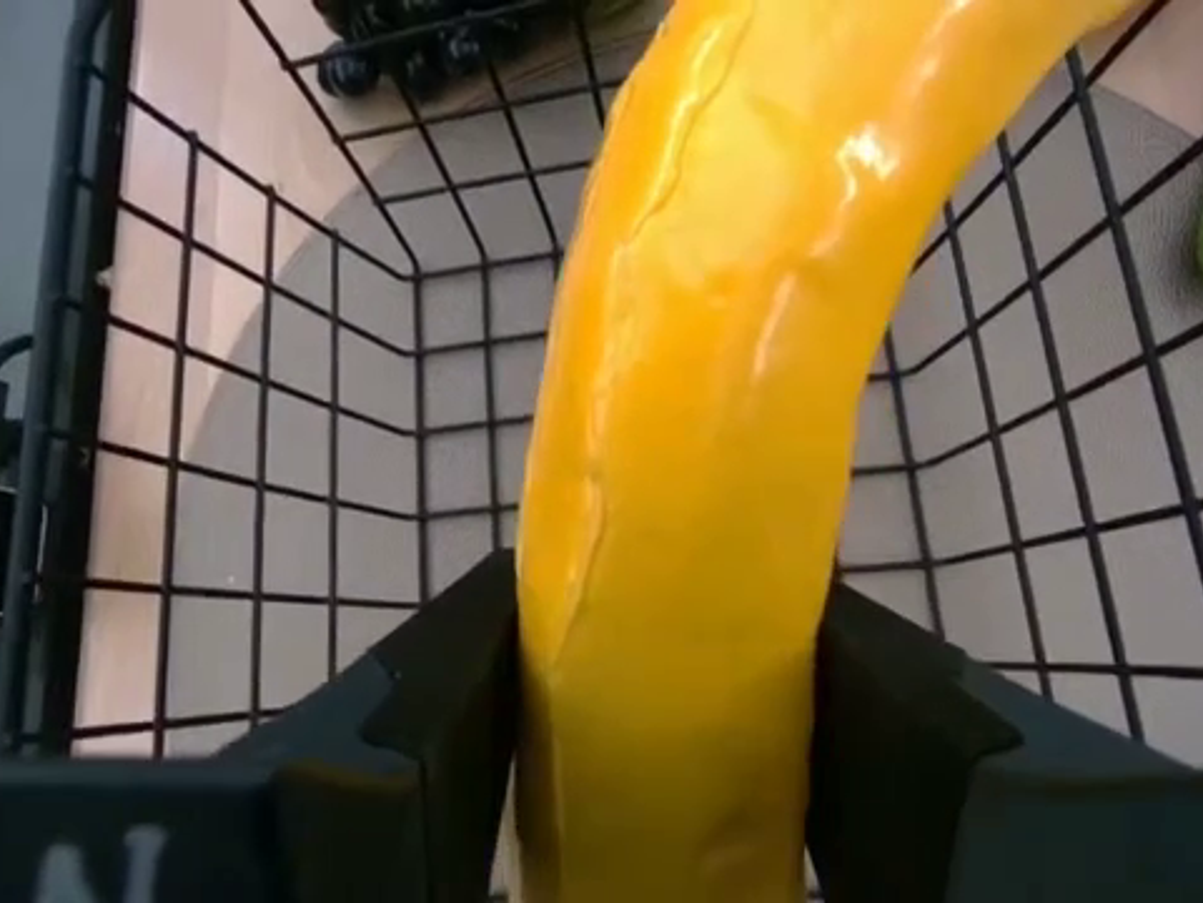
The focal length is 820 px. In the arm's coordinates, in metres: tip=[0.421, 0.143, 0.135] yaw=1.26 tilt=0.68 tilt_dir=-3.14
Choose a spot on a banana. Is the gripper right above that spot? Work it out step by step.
Banana: at (703, 400)
Going straight down, the gripper lands at: (640, 584)
Gap right in the picture: about 0.012 m
Gap up in the picture: about 0.011 m
Picture right, in the arm's axes = (cos(yaw), sin(yaw)) = (cos(1.26), sin(1.26)) = (0.306, 0.952)
Picture up, in the arm's axes = (-sin(yaw), cos(yaw)) = (-0.952, 0.306)
Move = gap right * picture right + gap up * picture up = 0.012 * (0.306, 0.952) + 0.011 * (-0.952, 0.306) = (-0.007, 0.015) m
New position = tip + move = (0.421, 0.143) + (-0.007, 0.015) = (0.414, 0.158) m
Distance to move = sqrt((-0.007)^2 + 0.015^2) = 0.017 m
Lined up (within 0.02 m)? 0.017 < 0.02, so yes
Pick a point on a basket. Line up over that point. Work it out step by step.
Basket: at (264, 377)
Going straight down, the gripper lands at: (640, 584)
Gap right in the picture: about -0.109 m
Gap up in the picture: about 0.064 m
Picture right, in the arm's axes = (cos(yaw), sin(yaw)) = (cos(1.26), sin(1.26)) = (0.306, 0.952)
Picture up, in the arm's axes = (-sin(yaw), cos(yaw)) = (-0.952, 0.306)
Move = gap right * picture right + gap up * picture up = -0.109 * (0.306, 0.952) + 0.064 * (-0.952, 0.306) = (-0.094, -0.084) m
New position = tip + move = (0.421, 0.143) + (-0.094, -0.084) = (0.327, 0.059) m
Distance to move = sqrt((-0.094)^2 + (-0.084)^2) = 0.126 m
Lined up before moving (within 0.02 m)? 0.126 >= 0.02, so no
